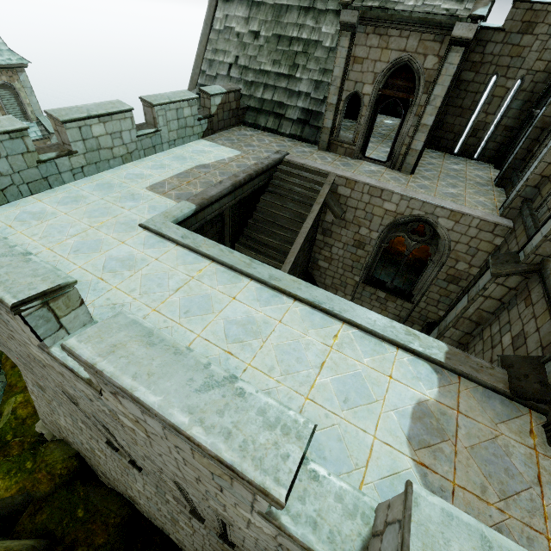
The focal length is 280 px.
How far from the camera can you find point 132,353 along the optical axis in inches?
104

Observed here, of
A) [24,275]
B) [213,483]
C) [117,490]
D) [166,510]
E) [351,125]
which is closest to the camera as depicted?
[213,483]

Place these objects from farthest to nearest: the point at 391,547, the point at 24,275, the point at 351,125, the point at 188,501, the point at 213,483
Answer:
1. the point at 351,125
2. the point at 188,501
3. the point at 24,275
4. the point at 213,483
5. the point at 391,547

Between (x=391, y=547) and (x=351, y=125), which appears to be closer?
(x=391, y=547)

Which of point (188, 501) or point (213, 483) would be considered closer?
point (213, 483)

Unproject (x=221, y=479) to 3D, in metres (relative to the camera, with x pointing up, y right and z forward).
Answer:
(-1.95, -0.51, 2.63)

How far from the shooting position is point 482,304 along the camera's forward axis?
25.6 feet

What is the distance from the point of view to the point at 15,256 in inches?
138

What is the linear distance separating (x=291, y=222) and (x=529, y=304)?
7625mm

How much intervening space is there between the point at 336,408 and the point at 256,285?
9.37ft

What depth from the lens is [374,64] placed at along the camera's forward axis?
10.3m

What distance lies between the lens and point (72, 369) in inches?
129

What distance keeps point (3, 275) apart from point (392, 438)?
5.40 metres

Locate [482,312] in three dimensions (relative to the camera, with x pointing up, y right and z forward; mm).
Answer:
(-1082, 5980, 7957)

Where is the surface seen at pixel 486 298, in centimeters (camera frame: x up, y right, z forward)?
(-63, 587, 766)

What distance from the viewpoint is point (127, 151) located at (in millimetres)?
9617

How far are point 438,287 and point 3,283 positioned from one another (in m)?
13.0

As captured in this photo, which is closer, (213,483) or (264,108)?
(213,483)

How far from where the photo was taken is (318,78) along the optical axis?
13055 mm

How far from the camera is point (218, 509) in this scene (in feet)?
13.9

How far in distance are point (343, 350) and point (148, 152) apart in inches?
395

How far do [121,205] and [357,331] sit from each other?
23.2 feet

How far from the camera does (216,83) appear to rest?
49.1 ft
